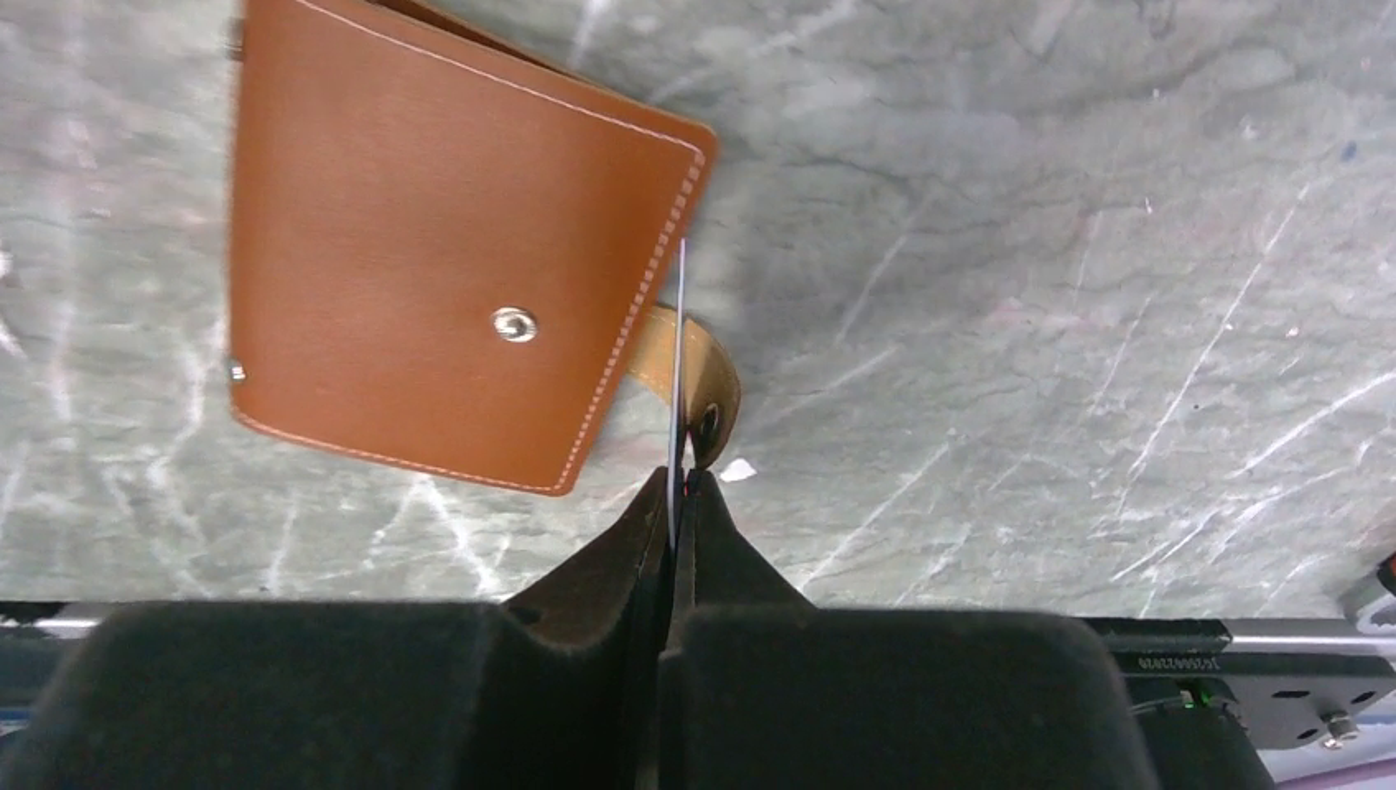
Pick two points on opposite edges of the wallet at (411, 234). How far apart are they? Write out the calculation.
Real size ≈ 8.2 cm
Edges: (230, 198), (658, 284)
Apparent size = sqrt((658 - 230)^2 + (284 - 198)^2) = 437 px
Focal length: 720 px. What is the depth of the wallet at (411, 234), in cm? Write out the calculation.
Distance from the camera = focal length * real size / apparent size = 720 * 8.2 / 437 = 13.5 cm
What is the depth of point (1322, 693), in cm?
29.6
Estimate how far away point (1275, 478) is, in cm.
21.6
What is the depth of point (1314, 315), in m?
0.174
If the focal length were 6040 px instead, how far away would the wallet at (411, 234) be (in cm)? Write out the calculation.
Distance from the camera = focal length * real size / apparent size = 6040 * 8.2 / 437 = 113.3 cm
